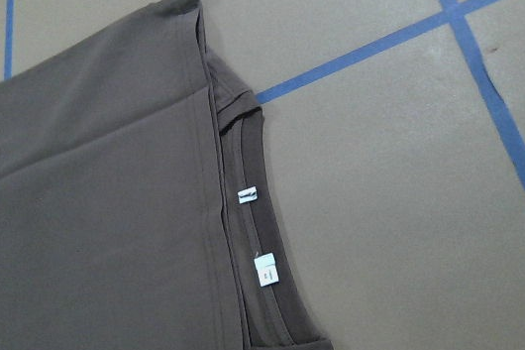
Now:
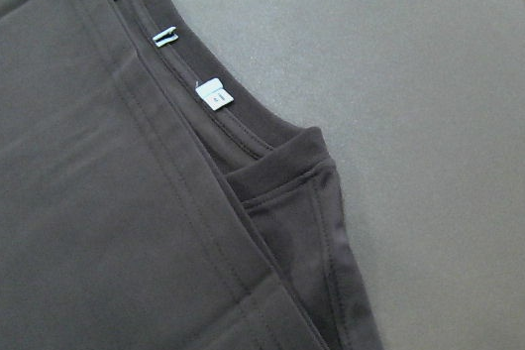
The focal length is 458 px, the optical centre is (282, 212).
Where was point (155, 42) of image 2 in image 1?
[238, 197]
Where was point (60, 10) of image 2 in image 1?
[182, 131]
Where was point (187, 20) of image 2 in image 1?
[270, 181]
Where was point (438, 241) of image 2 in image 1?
out of view
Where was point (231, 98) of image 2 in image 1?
[277, 279]
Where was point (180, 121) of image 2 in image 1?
[236, 284]
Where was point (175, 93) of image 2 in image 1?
[240, 254]
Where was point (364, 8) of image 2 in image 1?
[411, 230]
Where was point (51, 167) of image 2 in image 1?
[145, 280]
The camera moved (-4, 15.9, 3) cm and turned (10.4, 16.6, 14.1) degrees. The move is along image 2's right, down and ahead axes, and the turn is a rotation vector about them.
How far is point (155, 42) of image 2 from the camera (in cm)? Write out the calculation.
Match in image 1: (238, 197)
Lens distortion: small
Corrected for the turn = (238, 197) rotated by (-10.4, -16.6, -14.1) degrees = (104, 312)
Disparity in y = 312 − 42 = 270 px
Pixels from centre = 312 − 212 = 100 px
Depth = (focal length × move down − pixels from centre × move ahead) ÷ disparity = (458 × 15.9 − 100 × 3) ÷ 270 = (7282.2 − 300) ÷ 270 = 6982.2 ÷ 270 = 25.9 cm
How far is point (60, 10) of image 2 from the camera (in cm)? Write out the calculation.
Match in image 1: (182, 131)
Lens distortion: small
Corrected for the turn = (182, 131) rotated by (-10.4, -16.6, -14.1) degrees = (23, 257)
Disparity in y = 257 − 10 = 247 px
Pixels from centre = 257 − 212 = 45 px
Depth = (focal length × move down − pixels from centre × move ahead) ÷ disparity = (458 × 15.9 − 45 × 3) ÷ 247 = (7282.2 − 135) ÷ 247 = 7147.2 ÷ 247 = 28.9 cm
